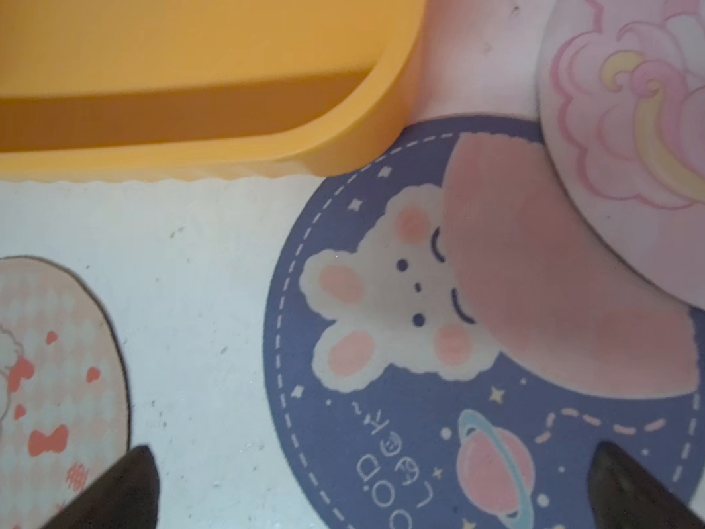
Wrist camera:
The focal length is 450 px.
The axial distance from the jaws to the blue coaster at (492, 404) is 6 centimeters.
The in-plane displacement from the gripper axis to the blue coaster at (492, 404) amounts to 4 centimeters to the right and 5 centimeters down.
